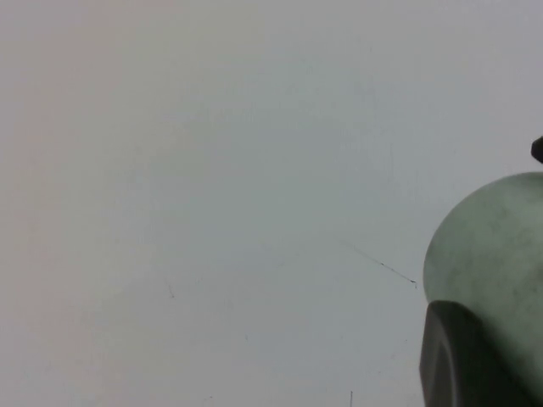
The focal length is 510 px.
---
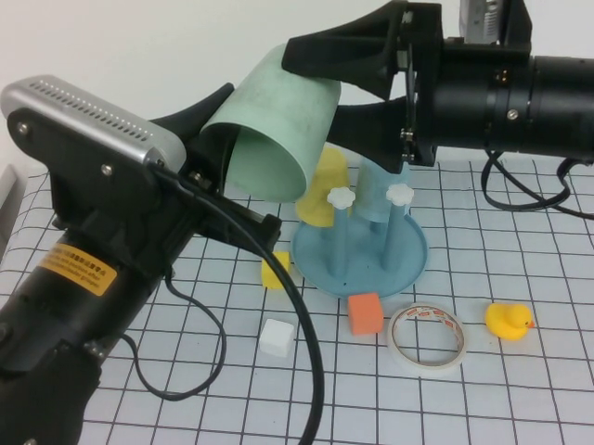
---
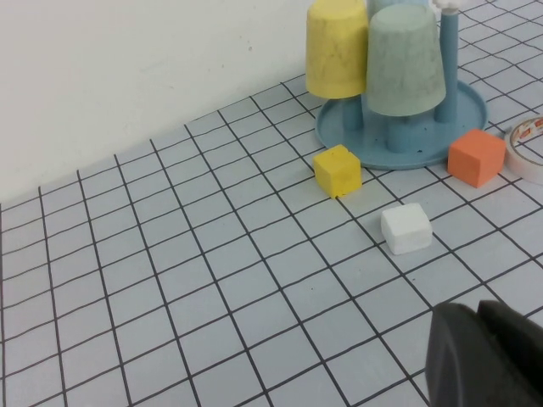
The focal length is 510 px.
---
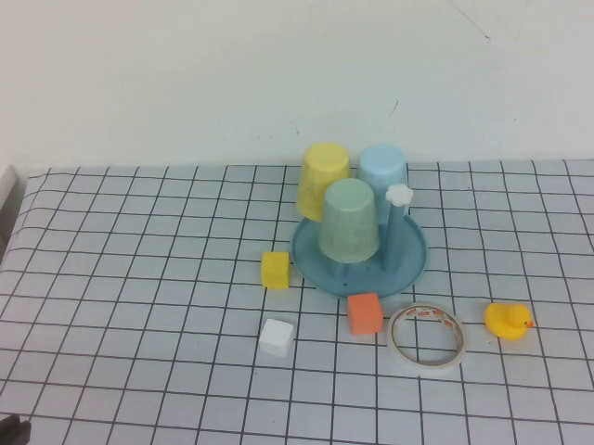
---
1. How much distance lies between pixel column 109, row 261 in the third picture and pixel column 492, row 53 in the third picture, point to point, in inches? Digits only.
21.3
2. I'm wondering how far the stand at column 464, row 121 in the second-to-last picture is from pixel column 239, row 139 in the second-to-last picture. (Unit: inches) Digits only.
10.4
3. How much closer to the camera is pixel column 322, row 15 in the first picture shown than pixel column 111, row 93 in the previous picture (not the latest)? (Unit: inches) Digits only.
9.9
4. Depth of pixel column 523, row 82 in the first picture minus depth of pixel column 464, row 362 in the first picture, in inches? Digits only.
12.0
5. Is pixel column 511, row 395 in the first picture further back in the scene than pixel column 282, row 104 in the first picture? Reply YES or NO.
NO
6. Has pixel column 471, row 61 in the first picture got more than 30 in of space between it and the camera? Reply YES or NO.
NO
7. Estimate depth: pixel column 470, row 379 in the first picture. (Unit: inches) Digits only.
3.3
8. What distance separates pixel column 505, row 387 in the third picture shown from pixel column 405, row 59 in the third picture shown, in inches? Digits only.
17.0
